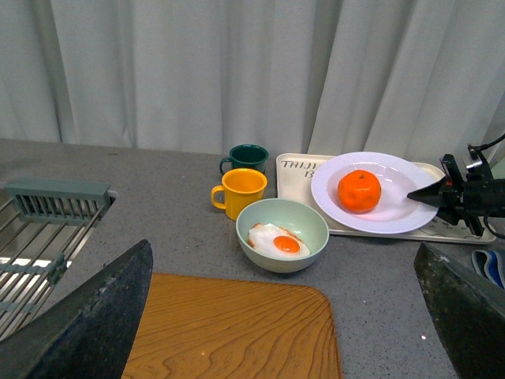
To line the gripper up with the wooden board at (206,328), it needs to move 6.2 centimetres to the left.
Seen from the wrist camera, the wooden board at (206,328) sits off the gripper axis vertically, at 24.6 centimetres down.
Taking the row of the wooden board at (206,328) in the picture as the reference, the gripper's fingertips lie above it.
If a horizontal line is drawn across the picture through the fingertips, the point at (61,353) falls below it.
